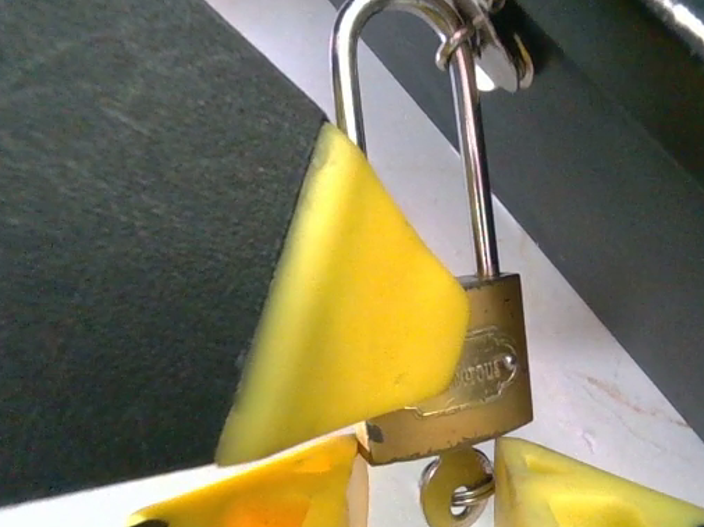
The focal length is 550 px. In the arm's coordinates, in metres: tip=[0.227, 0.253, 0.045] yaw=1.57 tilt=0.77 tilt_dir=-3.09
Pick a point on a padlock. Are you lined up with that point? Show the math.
Padlock: at (479, 374)
Spot straight below the gripper: (432, 465)
Gap right in the picture ≈ 0.008 m
Gap up in the picture ≈ 0.014 m
Picture right, in the arm's axes = (cos(yaw), sin(yaw)) = (cos(1.57), sin(1.57)) = (0.001, 1.000)
Picture up, in the arm's axes = (-sin(yaw), cos(yaw)) = (-1.000, 0.001)
Move = gap right × picture right + gap up × picture up = 0.008 × (0.001, 1.000) + 0.014 × (-1.000, 0.001) = (-0.014, 0.008) m
New position = tip + move = (0.227, 0.253) + (-0.014, 0.008) = (0.213, 0.261) m
Length of the move = √((-0.014)² + 0.008²) = 0.016 m
Lined up (within 0.02 m)? 0.016 < 0.02, so yes
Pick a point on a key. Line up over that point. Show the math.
Key: at (455, 491)
Spot straight below the gripper: (432, 465)
Gap right in the picture ≈ 0.004 m
Gap up in the picture ≈ -0.004 m
Picture right, in the arm's axes = (cos(yaw), sin(yaw)) = (cos(1.57), sin(1.57)) = (0.001, 1.000)
Picture up, in the arm's axes = (-sin(yaw), cos(yaw)) = (-1.000, 0.001)
Move = gap right × picture right + gap up × picture up = 0.004 × (0.001, 1.000) + (-0.004) × (-1.000, 0.001) = (0.004, 0.004) m
New position = tip + move = (0.227, 0.253) + (0.004, 0.004) = (0.231, 0.257) m
Length of the move = √(0.004² + 0.004²) = 0.006 m
Lined up to begin with (within 0.02 m)? 0.006 < 0.02, so yes
